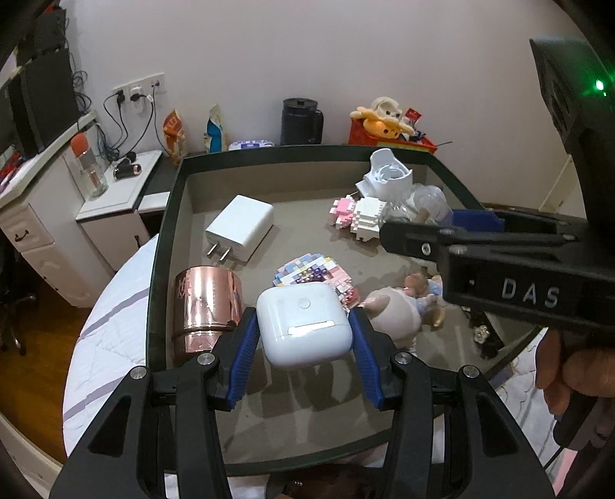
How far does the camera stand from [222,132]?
2.572 ft

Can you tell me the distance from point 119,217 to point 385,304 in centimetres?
86.6

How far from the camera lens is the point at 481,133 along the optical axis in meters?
0.99

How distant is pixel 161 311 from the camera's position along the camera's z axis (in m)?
0.11

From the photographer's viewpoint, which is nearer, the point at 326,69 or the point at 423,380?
the point at 423,380

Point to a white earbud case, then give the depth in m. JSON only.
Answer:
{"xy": [305, 326], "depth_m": 0.100}

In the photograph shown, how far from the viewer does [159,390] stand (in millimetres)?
60

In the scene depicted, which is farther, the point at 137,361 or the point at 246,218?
the point at 246,218

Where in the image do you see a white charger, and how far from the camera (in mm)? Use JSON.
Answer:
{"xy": [240, 227], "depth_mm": 182}

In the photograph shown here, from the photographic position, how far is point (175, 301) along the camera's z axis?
0.12m

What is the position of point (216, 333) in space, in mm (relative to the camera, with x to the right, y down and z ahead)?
(-43, 41, 110)

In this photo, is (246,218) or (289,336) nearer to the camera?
(289,336)

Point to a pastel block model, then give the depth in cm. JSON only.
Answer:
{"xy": [315, 275], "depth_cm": 15.7}

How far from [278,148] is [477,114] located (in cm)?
140.7

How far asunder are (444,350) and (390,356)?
114 mm

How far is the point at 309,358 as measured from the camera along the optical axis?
9.6 centimetres

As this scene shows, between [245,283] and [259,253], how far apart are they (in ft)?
0.10

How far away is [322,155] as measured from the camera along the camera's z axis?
8.75 inches

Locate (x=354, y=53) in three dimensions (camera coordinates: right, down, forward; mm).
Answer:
(208, -789, 671)

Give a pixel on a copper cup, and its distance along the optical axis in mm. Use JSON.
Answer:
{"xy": [203, 307], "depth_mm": 117}

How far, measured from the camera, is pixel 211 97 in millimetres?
735
